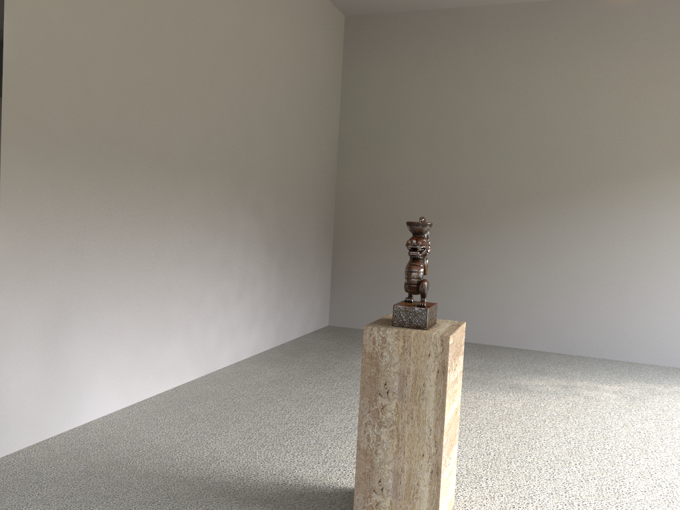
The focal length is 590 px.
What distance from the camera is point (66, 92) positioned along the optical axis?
102 inches

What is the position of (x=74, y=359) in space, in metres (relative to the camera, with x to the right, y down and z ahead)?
(-1.24, 0.49, 2.76)

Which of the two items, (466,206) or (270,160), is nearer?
(270,160)

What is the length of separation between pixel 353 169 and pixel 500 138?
4.53 feet

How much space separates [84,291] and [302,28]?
299 centimetres

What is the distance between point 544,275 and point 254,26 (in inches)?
123

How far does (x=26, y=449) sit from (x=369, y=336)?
164 cm

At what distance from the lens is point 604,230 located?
491 centimetres

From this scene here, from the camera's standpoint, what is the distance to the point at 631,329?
4870 millimetres

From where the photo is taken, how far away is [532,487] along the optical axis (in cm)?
241

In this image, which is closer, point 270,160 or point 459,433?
point 459,433

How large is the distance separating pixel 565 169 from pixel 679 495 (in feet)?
10.3

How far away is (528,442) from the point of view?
9.56 feet

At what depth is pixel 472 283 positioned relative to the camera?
17.4 feet

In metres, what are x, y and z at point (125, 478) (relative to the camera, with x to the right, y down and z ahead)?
(-0.83, 0.87, 2.30)

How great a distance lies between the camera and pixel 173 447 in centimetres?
262

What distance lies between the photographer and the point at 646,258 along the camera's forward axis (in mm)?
4807

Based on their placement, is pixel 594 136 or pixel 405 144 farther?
pixel 405 144

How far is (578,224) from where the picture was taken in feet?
16.3

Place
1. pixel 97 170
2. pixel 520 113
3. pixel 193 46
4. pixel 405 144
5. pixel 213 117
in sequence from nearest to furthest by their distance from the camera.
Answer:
pixel 97 170 < pixel 193 46 < pixel 213 117 < pixel 520 113 < pixel 405 144

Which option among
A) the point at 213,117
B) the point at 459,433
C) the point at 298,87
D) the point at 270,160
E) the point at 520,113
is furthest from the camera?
the point at 520,113

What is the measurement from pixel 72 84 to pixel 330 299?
3.57 metres

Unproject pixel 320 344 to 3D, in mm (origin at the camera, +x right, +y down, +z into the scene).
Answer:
(-160, 745, 4921)
